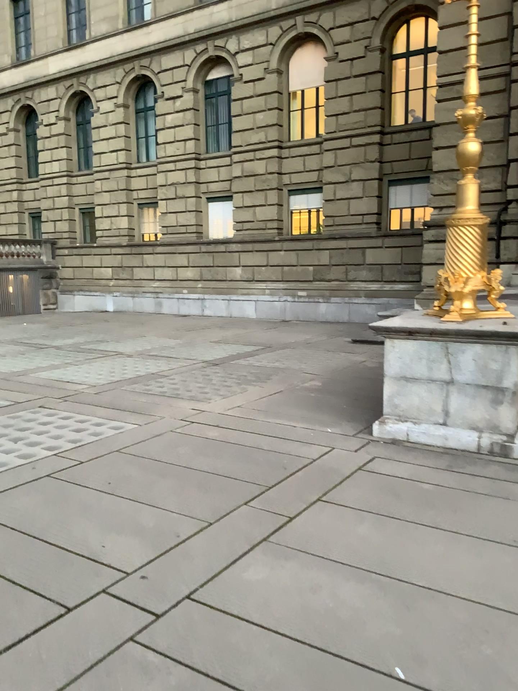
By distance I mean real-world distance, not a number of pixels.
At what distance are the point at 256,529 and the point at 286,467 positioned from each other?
3.73 feet

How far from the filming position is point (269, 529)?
12.1 feet

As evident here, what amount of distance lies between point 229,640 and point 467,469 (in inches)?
110

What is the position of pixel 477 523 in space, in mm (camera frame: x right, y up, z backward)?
(1427, -1206, -3721)

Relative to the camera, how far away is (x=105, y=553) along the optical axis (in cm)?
337

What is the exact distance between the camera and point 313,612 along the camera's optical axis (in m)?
2.78

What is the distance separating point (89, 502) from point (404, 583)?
2251mm

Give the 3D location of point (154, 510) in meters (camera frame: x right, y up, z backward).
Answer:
(-0.72, -1.19, -3.96)

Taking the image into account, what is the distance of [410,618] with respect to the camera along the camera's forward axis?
2736mm

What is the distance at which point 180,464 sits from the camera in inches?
191

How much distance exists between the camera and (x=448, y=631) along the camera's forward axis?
263 centimetres

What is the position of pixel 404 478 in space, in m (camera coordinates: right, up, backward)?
(1.16, -1.10, -4.52)

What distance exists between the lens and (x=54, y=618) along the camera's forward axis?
2732 mm

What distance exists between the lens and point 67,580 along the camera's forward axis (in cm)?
307

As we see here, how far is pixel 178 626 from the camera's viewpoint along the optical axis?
2680mm
